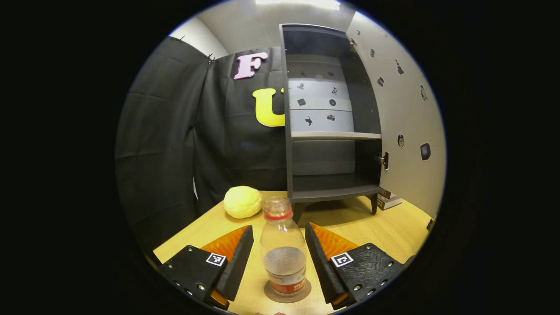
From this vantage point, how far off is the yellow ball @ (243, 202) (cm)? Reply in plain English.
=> The yellow ball @ (243, 202) is at a depth of 52.2 centimetres.
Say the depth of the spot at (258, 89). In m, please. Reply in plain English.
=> In this image, the depth of the spot at (258, 89) is roughly 0.938 metres.
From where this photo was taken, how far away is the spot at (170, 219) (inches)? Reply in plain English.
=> The distance between the lens and the spot at (170, 219) is 29.8 inches.
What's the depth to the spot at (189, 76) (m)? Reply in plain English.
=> The spot at (189, 76) sits 0.941 metres from the camera.
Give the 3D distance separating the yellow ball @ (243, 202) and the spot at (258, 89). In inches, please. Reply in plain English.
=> The estimated distance from the spot at (258, 89) to the yellow ball @ (243, 202) is 35.8 inches.
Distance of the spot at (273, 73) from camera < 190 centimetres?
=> yes
